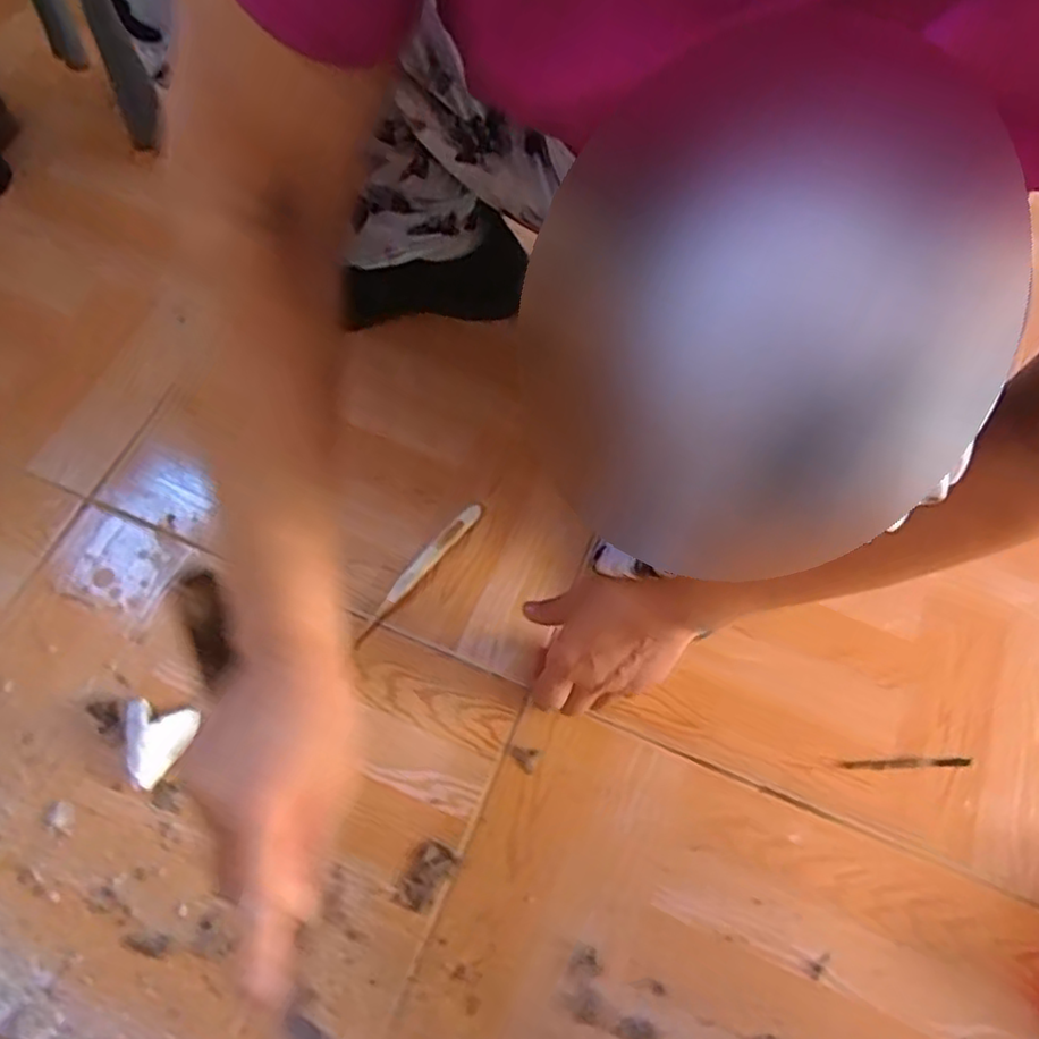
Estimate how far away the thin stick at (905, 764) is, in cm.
56.0
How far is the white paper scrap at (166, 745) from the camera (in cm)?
53.1
